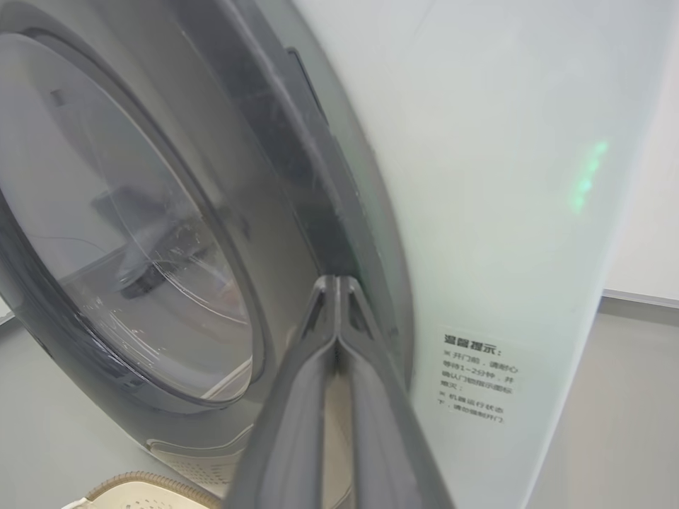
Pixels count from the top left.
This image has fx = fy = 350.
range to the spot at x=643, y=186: 55.3 cm
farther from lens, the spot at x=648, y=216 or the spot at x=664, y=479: the spot at x=648, y=216
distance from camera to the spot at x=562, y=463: 48.1 cm
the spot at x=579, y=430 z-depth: 51.8 cm
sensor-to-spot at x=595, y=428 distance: 51.8 cm
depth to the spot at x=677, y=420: 51.7 cm
